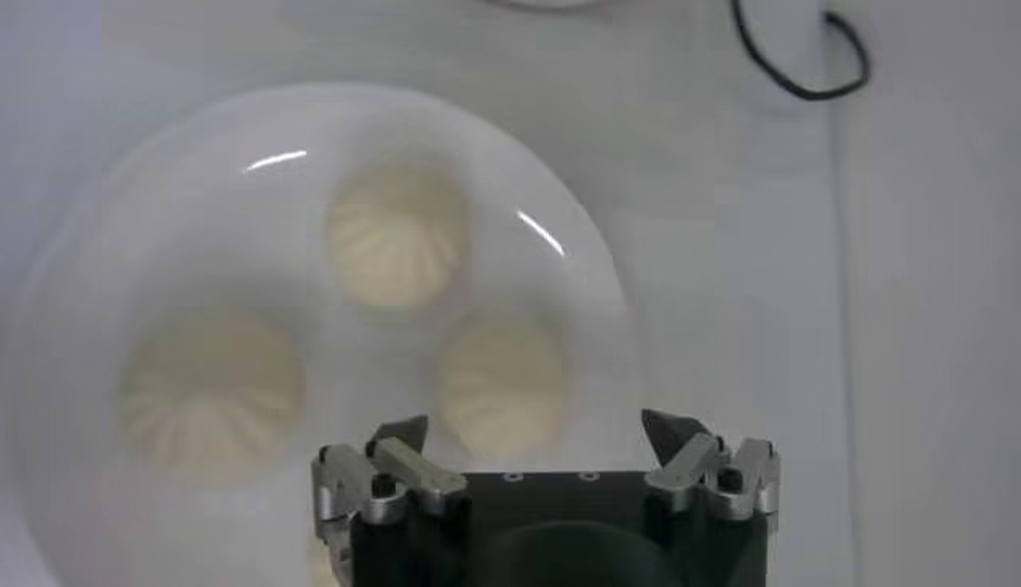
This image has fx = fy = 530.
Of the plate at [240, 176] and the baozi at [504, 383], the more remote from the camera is the baozi.
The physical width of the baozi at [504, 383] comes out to 8 cm.
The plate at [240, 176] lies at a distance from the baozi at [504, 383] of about 19 cm.
